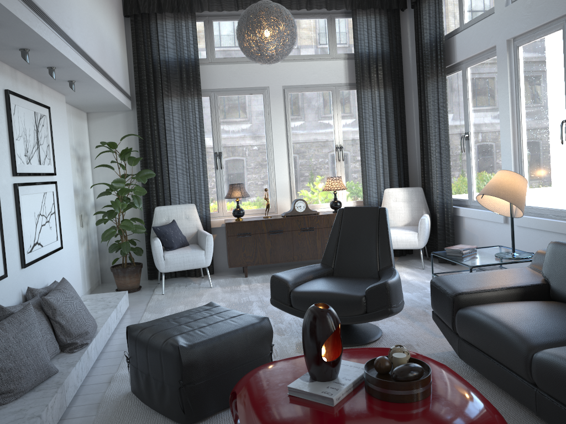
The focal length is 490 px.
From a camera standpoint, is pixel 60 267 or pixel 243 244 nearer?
pixel 60 267

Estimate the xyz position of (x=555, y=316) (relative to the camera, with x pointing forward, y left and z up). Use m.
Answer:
(2.28, -1.27, -0.58)

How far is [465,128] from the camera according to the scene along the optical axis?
494 cm

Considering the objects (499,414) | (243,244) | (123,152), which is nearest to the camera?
(499,414)

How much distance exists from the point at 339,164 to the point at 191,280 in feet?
7.06

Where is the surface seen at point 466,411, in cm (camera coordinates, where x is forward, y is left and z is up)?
(163, -61, -73)

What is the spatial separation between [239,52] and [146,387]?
4.09 m

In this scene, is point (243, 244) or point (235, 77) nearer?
point (243, 244)

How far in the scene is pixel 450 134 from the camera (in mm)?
5300

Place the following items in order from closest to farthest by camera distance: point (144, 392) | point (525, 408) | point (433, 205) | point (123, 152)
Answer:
point (525, 408)
point (144, 392)
point (123, 152)
point (433, 205)

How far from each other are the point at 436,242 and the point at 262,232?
1974 millimetres

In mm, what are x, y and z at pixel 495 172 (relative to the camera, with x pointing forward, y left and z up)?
(4523, -1963, 184)

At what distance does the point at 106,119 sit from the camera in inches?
212

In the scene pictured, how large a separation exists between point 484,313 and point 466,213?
2.68 m

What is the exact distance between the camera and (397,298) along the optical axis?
114 inches

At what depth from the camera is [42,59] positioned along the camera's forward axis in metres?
2.95

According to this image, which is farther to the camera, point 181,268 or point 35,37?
point 181,268

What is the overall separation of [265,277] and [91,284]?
178cm

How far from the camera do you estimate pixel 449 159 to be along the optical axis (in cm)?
505

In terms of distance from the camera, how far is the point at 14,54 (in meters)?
2.79

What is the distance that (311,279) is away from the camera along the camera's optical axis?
3.38 meters

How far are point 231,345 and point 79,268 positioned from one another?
7.96 feet

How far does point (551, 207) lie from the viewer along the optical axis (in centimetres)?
380
